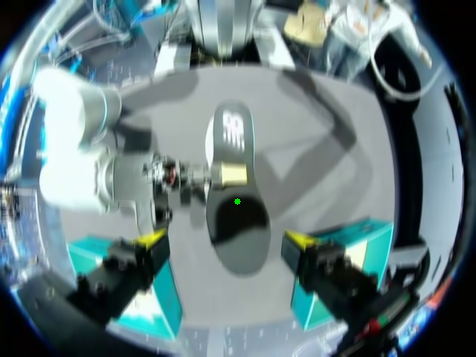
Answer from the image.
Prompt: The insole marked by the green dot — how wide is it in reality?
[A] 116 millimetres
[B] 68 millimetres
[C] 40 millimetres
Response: [B] 68 millimetres

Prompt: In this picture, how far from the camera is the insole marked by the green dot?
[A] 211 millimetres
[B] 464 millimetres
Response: [A] 211 millimetres

